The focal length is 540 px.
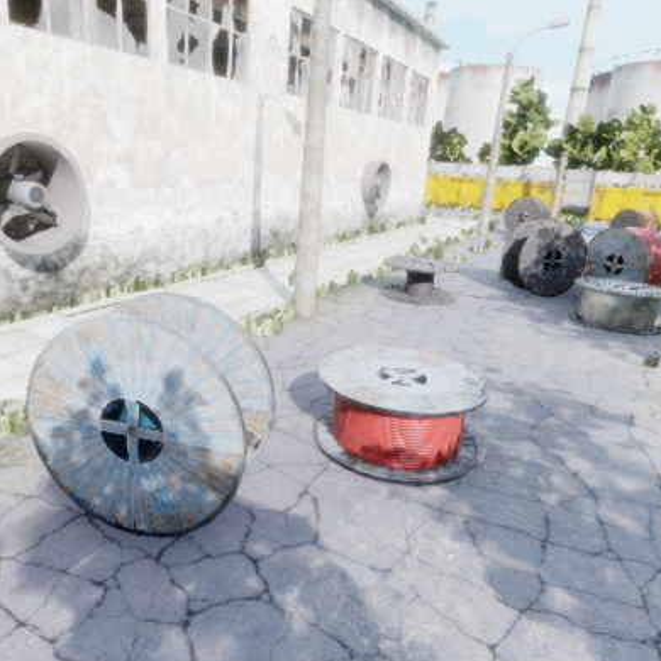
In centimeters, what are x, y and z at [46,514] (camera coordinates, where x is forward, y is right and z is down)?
(507, -274, 176)

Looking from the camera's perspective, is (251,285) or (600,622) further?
(251,285)

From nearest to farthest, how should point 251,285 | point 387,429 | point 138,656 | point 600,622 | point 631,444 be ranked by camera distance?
point 138,656 < point 600,622 < point 387,429 < point 631,444 < point 251,285

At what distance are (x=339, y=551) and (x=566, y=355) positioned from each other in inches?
303

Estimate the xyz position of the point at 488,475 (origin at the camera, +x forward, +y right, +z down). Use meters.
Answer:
(6.48, 1.82, 1.68)

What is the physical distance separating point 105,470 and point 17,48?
28.8ft

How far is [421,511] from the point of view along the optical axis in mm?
5695

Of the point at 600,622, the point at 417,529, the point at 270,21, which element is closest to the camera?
the point at 600,622

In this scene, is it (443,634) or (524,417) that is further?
(524,417)

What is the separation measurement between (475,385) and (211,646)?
4.20 m

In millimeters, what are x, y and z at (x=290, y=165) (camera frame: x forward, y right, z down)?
(18916, -1461, -5818)

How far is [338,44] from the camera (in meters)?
20.4

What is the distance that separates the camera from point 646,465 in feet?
23.1

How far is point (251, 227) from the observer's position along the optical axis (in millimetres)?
17494

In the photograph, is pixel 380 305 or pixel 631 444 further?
pixel 380 305

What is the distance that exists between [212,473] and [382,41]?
2391 centimetres

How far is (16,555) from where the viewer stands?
453 centimetres

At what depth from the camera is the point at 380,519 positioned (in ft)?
18.0

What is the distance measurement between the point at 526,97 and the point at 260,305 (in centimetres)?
4752

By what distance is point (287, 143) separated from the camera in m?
18.4

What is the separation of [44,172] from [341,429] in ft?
28.2

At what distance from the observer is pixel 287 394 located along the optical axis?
26.8 feet

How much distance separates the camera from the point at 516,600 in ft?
15.2
